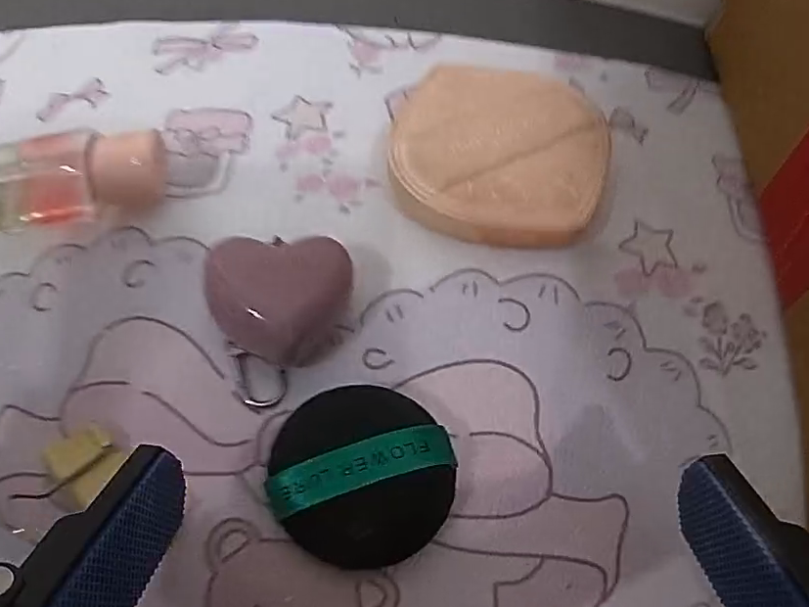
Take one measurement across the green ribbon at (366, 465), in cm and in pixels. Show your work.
True size ≈ 4.1 cm
Endpoints: (268, 497), (450, 439)
Apparent size = sqrt((450 - 268)^2 + (497 - 439)^2) = 191 px
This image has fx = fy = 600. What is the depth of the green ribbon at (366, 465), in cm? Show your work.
Distance from the camera = focal length * true size / apparent size = 600 * 4.1 / 191 = 12.9 cm
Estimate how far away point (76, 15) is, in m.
0.209
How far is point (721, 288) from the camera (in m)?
0.166
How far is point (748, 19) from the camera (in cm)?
18.8
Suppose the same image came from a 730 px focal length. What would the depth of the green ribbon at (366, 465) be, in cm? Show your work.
Distance from the camera = focal length * true size / apparent size = 730 * 4.1 / 191 = 15.7 cm
